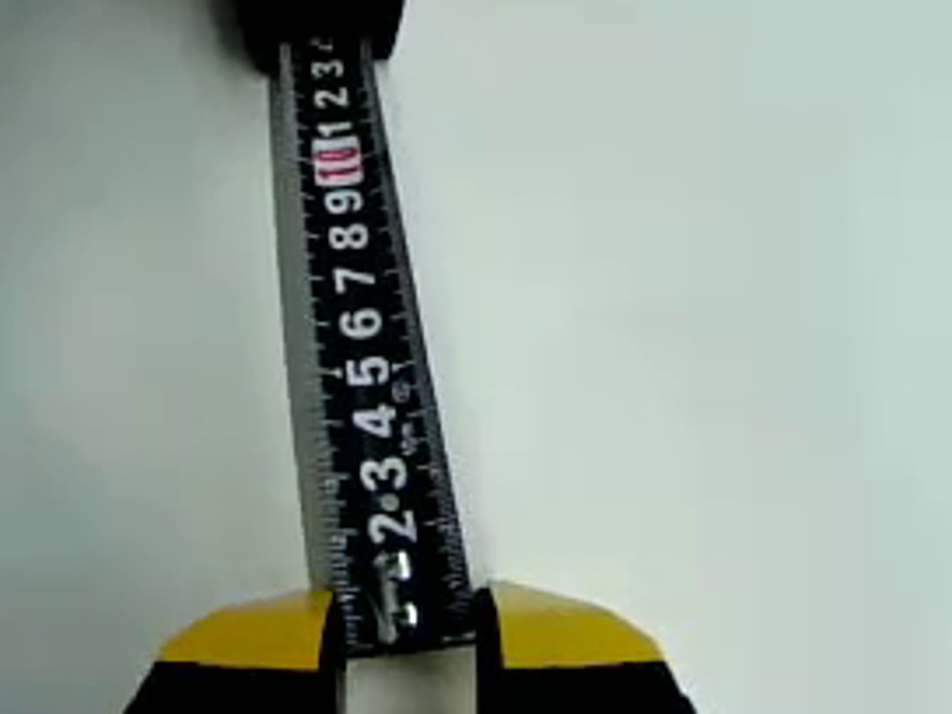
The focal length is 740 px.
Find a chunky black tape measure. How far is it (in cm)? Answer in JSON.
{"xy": [386, 526], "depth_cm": 11.9}
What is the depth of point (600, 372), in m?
0.15
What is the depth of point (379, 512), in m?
0.12
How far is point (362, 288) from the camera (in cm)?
14.9
